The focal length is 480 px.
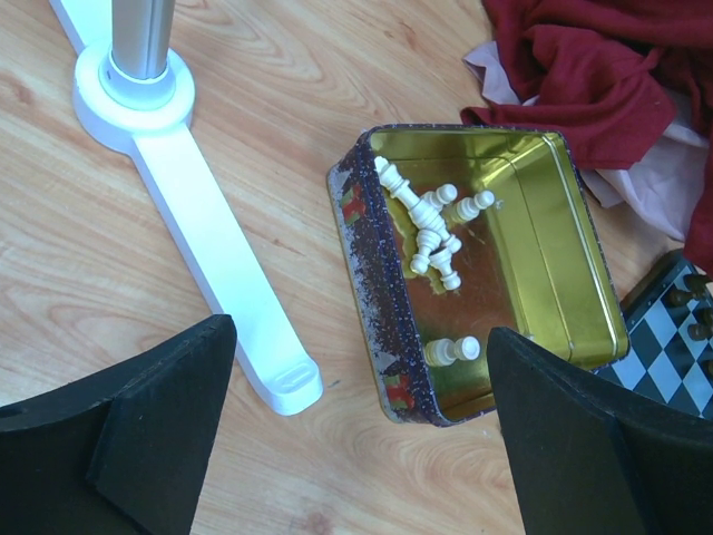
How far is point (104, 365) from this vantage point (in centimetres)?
23.1

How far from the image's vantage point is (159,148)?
248 mm

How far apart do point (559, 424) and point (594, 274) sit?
0.274 m

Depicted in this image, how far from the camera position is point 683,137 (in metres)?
0.376

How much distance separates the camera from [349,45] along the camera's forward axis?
0.352 m

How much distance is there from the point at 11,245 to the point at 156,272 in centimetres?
6.5

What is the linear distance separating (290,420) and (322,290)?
0.078 meters

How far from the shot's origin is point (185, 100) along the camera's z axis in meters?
0.253

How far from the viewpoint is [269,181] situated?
295 millimetres

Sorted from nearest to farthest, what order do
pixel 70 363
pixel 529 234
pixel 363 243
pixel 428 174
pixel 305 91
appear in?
1. pixel 70 363
2. pixel 363 243
3. pixel 305 91
4. pixel 428 174
5. pixel 529 234

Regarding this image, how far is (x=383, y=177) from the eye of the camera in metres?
0.311

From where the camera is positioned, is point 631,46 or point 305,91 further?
point 631,46

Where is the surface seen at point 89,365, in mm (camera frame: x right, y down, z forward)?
(-127, 46, 228)

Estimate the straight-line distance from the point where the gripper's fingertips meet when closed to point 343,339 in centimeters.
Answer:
14.3

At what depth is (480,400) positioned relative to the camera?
0.306 meters

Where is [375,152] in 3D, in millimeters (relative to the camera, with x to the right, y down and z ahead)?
(12, -74, 310)

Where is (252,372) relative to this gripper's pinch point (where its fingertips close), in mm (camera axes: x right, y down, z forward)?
(-54, 34, 97)

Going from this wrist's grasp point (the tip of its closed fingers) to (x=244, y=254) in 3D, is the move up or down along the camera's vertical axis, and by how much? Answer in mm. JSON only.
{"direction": "up", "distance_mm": 27}

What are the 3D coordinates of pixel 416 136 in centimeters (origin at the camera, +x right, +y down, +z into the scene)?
(3.7, -8.1, 29.8)

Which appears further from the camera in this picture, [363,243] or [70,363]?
[363,243]

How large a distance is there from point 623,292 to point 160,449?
42.2 centimetres

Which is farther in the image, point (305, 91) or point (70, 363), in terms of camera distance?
point (305, 91)

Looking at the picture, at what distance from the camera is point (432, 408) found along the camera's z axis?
0.242 metres

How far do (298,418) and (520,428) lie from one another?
17.2cm

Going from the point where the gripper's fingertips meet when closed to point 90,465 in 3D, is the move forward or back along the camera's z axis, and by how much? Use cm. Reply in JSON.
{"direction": "back", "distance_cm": 7.6}

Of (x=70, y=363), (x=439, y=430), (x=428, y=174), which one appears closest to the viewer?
(x=70, y=363)

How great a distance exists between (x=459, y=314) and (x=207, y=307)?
6.52 inches
